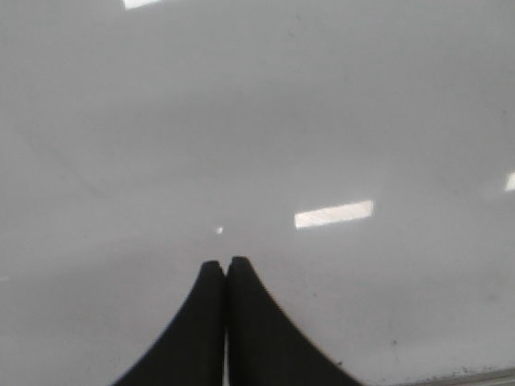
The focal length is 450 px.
What's the end-effector-frame vertical offset between the gripper's line and the grey metal rail @ (451, 385)? Answer in a sentence.
That's 7.2 centimeters down, gripper frame.
left or right for the grey metal rail @ (451, 385)
Answer in a sentence.
Pretty sure it's right.
How far must you still advance to be level with the grey metal rail @ (451, 385)? Answer in a sentence.
That'd be 3.8 centimeters.
